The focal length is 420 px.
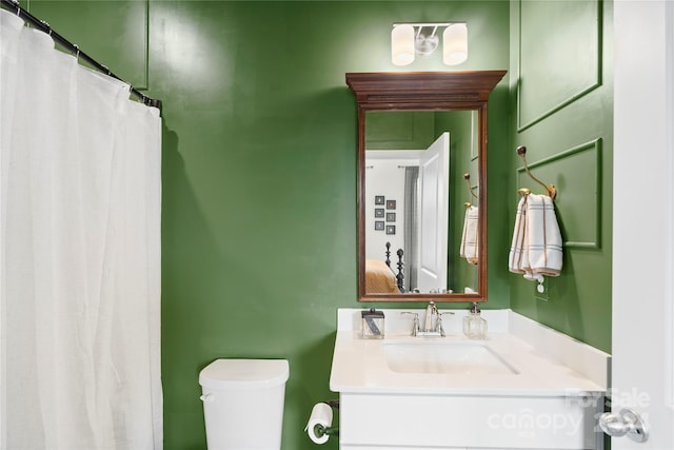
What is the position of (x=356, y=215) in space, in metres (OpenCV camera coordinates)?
(0.09, -0.04, 1.97)

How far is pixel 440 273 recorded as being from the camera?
1.92 metres

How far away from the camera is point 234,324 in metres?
2.01

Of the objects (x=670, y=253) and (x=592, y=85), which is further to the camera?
(x=592, y=85)

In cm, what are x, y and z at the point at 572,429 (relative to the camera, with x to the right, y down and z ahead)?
(68, 59, 122)

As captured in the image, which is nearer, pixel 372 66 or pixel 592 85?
pixel 592 85

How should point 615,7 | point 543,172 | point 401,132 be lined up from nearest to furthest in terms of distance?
1. point 615,7
2. point 543,172
3. point 401,132

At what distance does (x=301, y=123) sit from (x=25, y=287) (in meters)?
1.27

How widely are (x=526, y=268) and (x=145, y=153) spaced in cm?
159

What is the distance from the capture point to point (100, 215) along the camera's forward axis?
56.7 inches

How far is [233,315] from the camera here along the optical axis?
2.01m

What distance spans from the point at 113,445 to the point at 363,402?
952 millimetres

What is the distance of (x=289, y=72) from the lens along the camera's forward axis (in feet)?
6.54

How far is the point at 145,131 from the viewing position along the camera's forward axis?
1780 mm

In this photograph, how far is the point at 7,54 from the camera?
1.04m

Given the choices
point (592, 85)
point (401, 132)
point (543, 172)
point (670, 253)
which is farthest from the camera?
point (401, 132)

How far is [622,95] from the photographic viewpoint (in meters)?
0.80

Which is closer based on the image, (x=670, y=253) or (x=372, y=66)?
(x=670, y=253)

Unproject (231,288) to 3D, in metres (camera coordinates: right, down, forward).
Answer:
(-0.51, 0.30, 2.01)

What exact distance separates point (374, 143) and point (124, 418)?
4.97ft

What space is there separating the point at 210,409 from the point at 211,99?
139 cm

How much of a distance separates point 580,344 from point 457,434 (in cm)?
50

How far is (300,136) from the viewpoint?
6.53 ft
